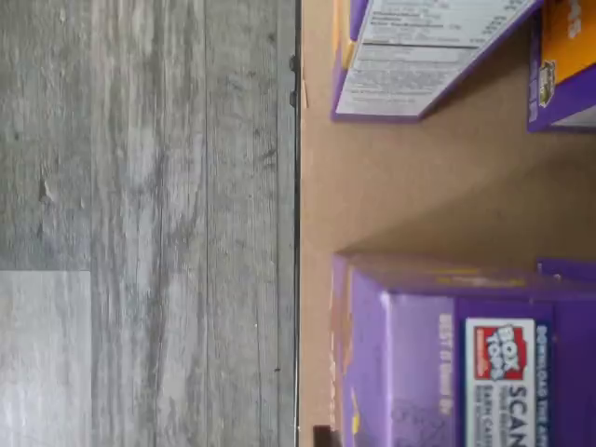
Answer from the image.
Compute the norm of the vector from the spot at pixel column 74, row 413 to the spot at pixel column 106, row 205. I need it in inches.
Somewhere around 5.5 in.
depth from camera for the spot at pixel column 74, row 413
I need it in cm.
About 37.2 cm from the camera.
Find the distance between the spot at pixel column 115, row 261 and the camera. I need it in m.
I'd say 0.372 m.
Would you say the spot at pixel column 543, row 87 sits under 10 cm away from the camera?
no
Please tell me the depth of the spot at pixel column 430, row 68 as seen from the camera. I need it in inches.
Looks like 7.9 in.
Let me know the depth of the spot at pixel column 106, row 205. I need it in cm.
Around 37.1 cm.
